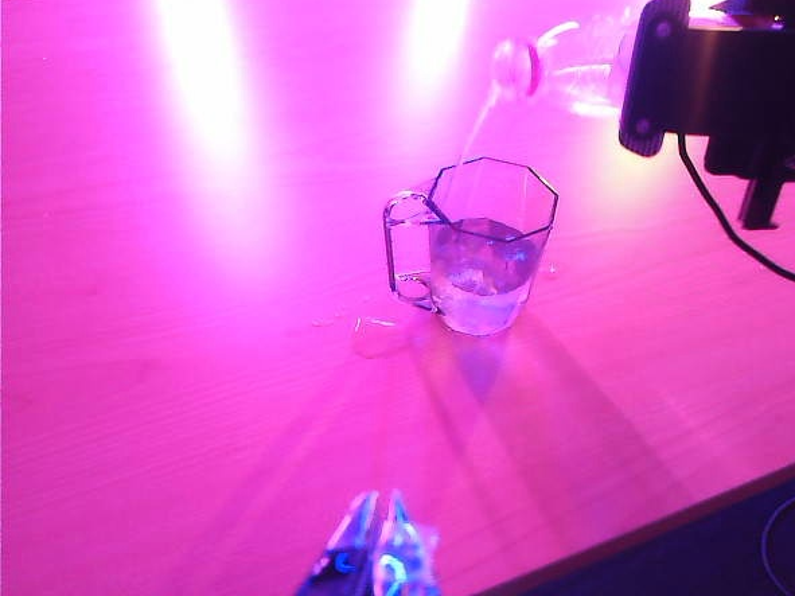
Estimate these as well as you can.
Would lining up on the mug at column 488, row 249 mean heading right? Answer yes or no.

Yes.

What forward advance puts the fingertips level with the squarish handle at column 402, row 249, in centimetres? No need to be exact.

Approx. 37 cm.

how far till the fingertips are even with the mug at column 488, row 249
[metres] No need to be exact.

Approx. 0.25 m.

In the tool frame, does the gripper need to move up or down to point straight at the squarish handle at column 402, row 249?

Down.

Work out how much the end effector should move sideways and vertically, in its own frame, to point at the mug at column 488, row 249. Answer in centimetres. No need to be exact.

Right 3 cm; down 8 cm.

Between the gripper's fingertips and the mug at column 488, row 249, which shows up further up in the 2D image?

The mug at column 488, row 249.

